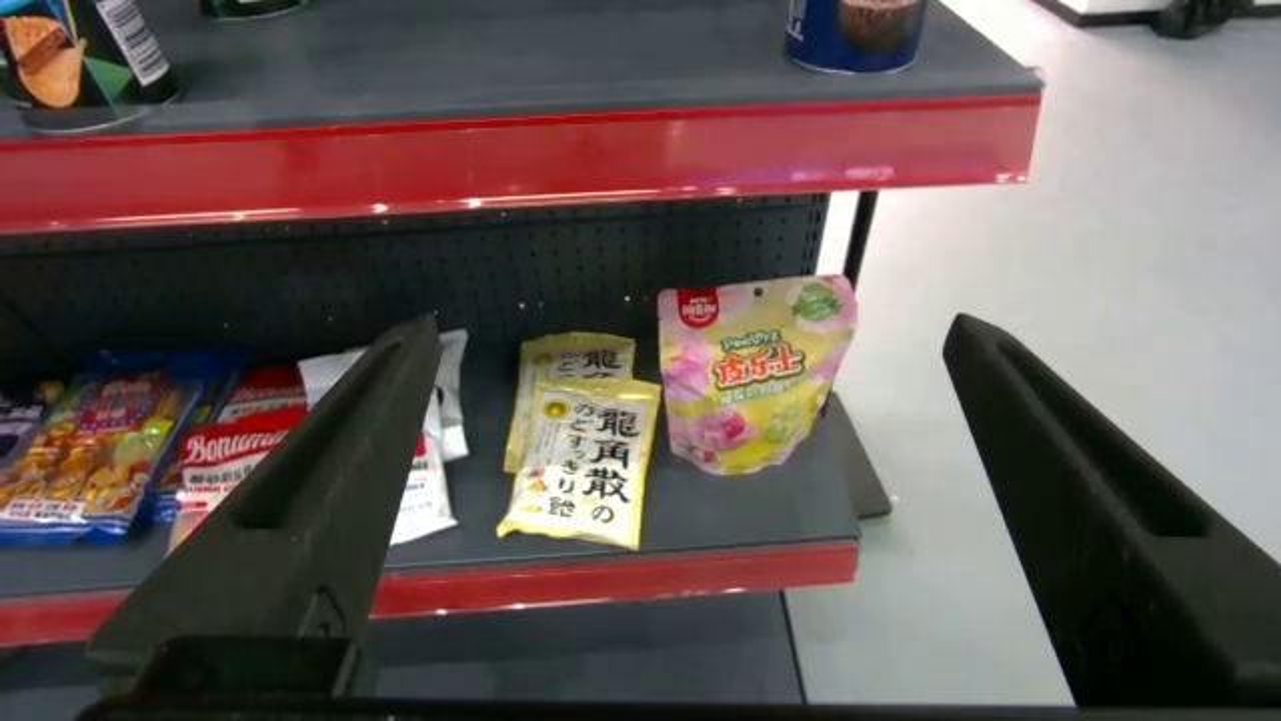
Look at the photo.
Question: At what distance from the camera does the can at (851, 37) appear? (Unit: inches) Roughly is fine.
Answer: 12 in

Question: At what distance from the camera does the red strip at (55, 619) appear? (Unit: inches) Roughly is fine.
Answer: 23 in

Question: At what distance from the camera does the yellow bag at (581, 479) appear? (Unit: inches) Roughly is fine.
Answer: 25 in

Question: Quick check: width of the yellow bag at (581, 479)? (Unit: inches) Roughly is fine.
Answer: 5 in

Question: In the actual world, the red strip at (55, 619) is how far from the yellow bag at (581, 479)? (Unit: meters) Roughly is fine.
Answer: 0.48 m

